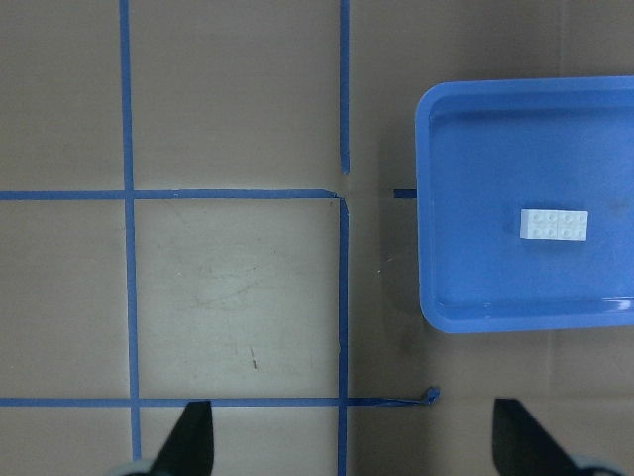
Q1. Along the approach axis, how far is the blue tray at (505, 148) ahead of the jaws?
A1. That'd be 37.1cm.

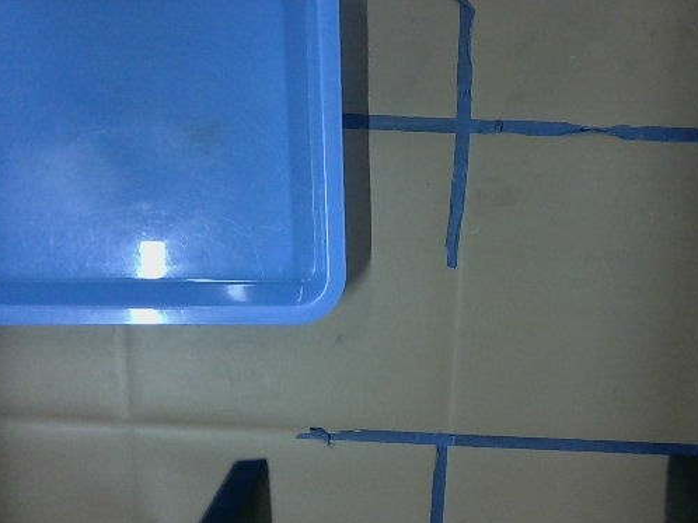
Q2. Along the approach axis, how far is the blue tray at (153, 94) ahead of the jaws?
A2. That'd be 30.4cm.

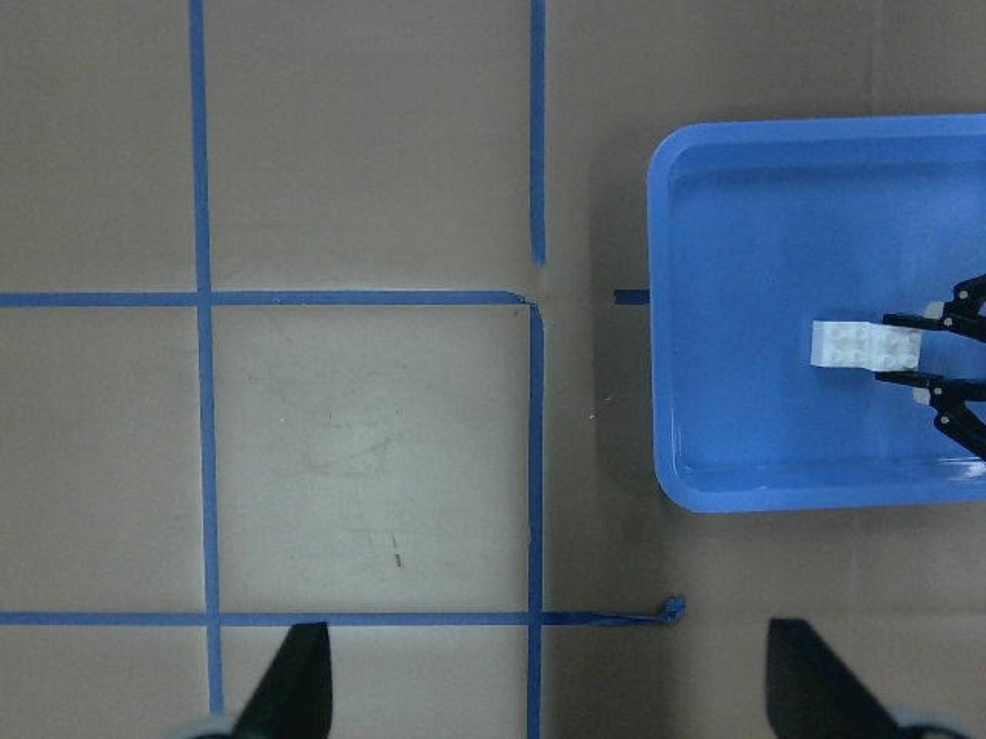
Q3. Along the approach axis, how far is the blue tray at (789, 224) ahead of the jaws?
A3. That'd be 37.2cm.

